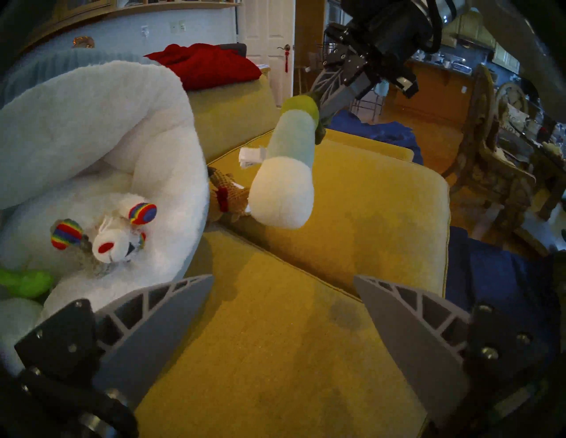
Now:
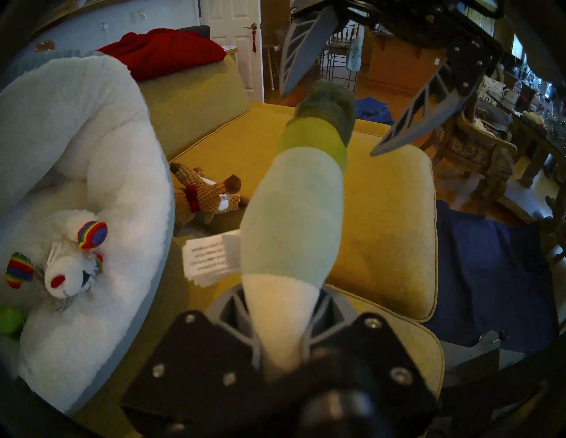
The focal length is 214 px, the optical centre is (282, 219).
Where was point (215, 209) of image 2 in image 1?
[242, 211]
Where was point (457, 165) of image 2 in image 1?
[478, 193]
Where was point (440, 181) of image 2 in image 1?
[461, 209]
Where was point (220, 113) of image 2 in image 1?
[252, 127]
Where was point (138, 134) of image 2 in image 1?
[185, 137]
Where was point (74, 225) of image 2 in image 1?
[127, 203]
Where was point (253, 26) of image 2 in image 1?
[286, 47]
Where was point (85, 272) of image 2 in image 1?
[131, 244]
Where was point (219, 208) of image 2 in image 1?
[246, 210]
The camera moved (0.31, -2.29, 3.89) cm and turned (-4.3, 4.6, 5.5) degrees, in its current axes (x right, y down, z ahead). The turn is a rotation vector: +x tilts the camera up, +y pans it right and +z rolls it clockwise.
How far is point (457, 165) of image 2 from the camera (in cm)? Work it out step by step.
Match in image 1: (478, 193)
Lens distortion: too large to triangulate
Estimated depth ≈ 123.6 cm
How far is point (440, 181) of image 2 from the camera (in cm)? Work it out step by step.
Match in image 1: (461, 209)
Lens distortion: too large to triangulate
Estimated depth ≈ 164.7 cm
